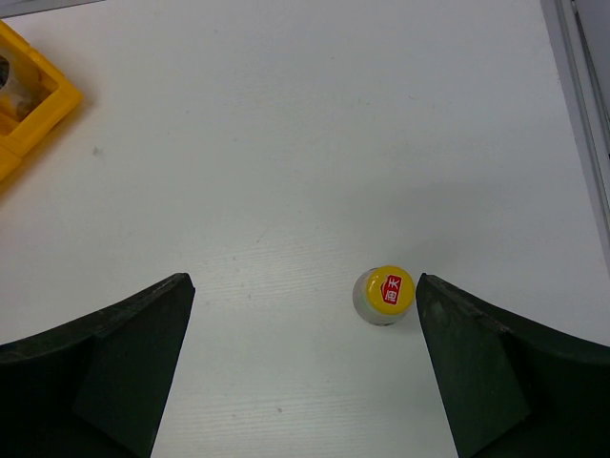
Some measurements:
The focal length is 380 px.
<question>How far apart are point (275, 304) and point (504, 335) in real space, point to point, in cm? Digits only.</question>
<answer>37.5</answer>
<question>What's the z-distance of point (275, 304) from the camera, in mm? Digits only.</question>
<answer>443</answer>
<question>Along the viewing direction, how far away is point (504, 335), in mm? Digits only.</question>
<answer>82</answer>
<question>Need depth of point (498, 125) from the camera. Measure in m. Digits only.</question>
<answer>0.450</answer>
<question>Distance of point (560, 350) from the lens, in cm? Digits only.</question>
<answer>6.9</answer>
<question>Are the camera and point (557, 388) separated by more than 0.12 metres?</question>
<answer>no</answer>
